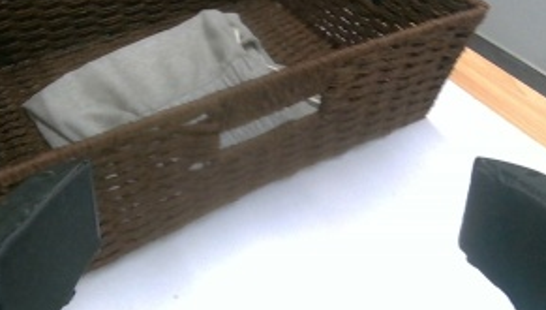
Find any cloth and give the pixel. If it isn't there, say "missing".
(147, 74)

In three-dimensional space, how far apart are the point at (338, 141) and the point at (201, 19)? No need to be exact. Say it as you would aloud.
twenty centimetres

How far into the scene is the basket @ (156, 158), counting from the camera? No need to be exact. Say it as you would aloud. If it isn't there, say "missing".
twenty-three centimetres

